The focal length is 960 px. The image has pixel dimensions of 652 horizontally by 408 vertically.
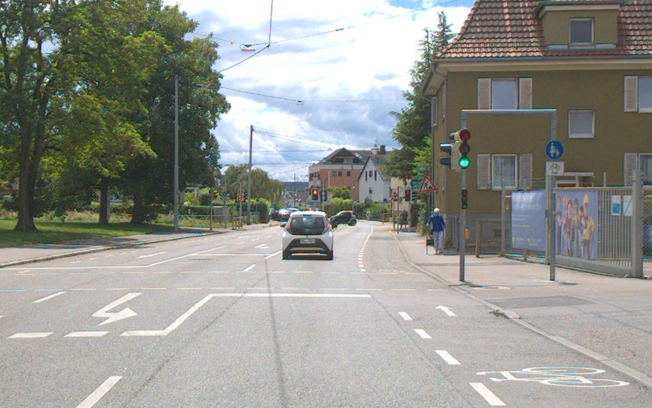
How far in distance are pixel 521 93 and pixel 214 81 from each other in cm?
3980

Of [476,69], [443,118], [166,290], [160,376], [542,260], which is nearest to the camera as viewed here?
[160,376]

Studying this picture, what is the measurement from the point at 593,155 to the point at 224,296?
73.1ft

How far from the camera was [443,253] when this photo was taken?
3417 centimetres

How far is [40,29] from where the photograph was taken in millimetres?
43165

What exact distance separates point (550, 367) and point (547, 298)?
726cm

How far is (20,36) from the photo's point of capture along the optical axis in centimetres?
4810

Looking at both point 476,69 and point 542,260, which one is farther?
point 476,69

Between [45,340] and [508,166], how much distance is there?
27.1 meters

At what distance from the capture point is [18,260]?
1280 inches

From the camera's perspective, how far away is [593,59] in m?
36.1

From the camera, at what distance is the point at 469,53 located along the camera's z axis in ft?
121

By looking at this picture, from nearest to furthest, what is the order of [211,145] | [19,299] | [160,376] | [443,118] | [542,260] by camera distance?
[160,376] < [19,299] < [542,260] < [443,118] < [211,145]

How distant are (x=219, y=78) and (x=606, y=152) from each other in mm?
41955

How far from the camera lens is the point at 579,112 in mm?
36593

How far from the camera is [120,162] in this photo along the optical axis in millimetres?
54752

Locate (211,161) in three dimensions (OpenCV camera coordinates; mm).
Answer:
(-8373, -2984, 69408)

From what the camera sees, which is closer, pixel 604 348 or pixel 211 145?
pixel 604 348

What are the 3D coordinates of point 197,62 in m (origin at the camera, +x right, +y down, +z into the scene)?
(-9.67, -10.11, 71.55)

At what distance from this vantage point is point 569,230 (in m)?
25.9

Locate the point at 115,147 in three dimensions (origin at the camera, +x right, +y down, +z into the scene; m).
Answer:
(-12.27, -3.15, 55.28)

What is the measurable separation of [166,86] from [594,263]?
4633 centimetres

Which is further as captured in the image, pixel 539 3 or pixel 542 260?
pixel 539 3
